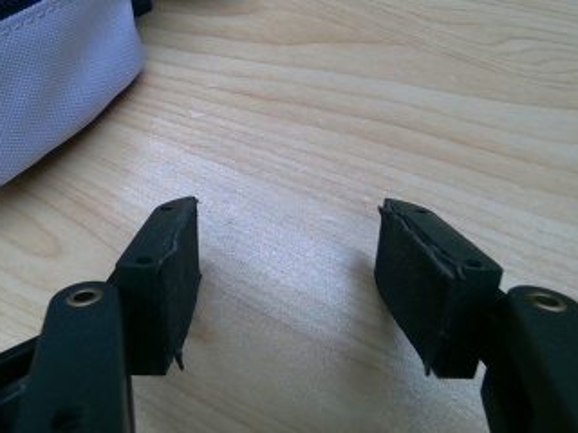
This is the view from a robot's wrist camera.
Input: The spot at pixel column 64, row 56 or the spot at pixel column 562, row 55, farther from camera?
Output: The spot at pixel column 562, row 55
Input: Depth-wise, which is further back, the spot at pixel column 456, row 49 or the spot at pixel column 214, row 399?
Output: The spot at pixel column 456, row 49
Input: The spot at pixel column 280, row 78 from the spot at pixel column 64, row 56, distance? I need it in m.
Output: 0.074 m
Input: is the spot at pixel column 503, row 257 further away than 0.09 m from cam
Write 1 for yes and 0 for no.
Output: 1
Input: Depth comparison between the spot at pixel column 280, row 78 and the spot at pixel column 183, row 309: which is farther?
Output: The spot at pixel column 280, row 78
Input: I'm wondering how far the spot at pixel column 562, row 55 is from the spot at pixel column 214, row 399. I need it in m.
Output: 0.181 m
